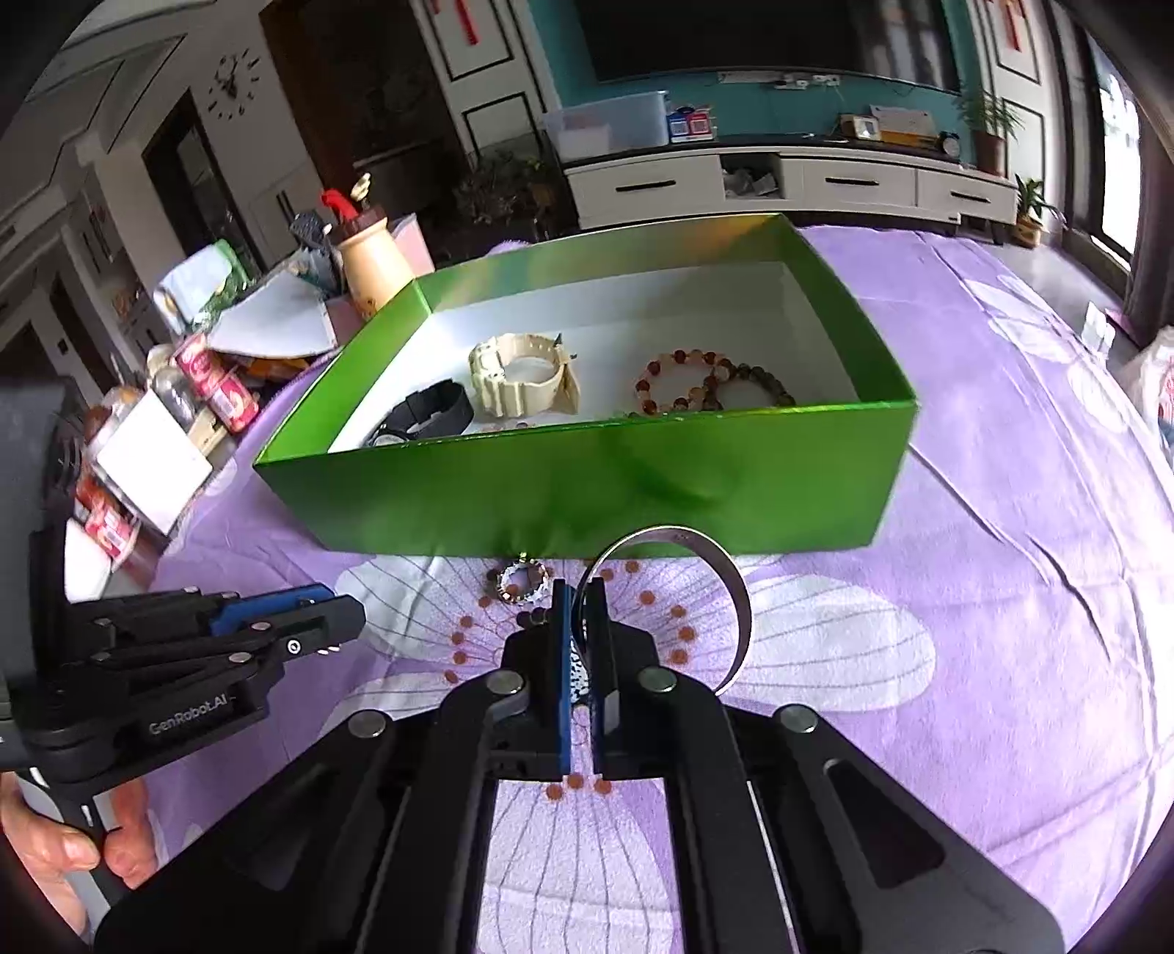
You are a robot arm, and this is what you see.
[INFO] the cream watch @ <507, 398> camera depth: 25.1 centimeters
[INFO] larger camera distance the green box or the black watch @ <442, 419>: the black watch
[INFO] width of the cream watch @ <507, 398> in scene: 5.9 centimeters
